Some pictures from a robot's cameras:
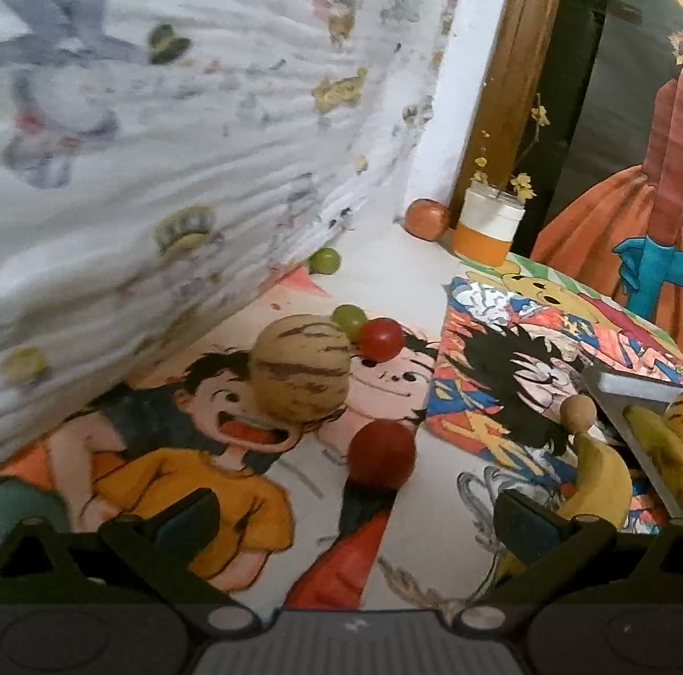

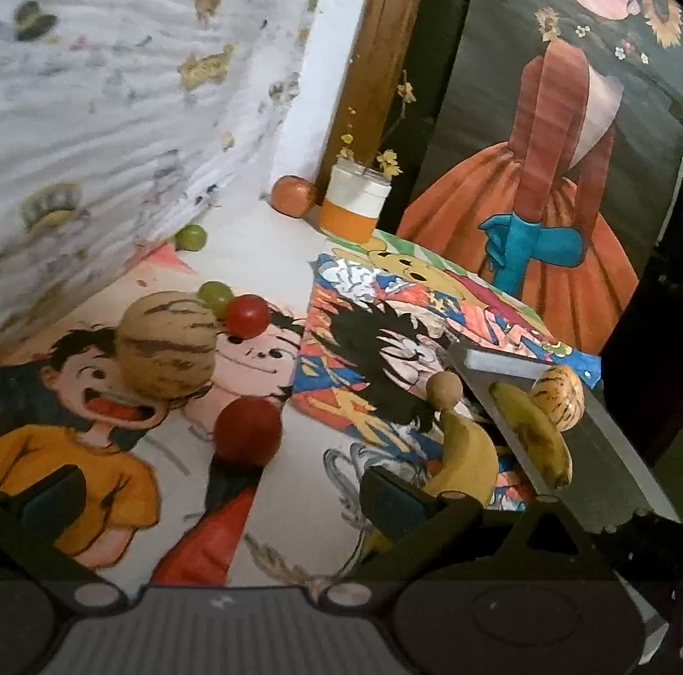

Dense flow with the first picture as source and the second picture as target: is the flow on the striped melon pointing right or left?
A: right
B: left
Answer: B: left
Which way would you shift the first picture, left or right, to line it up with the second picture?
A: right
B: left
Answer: B: left
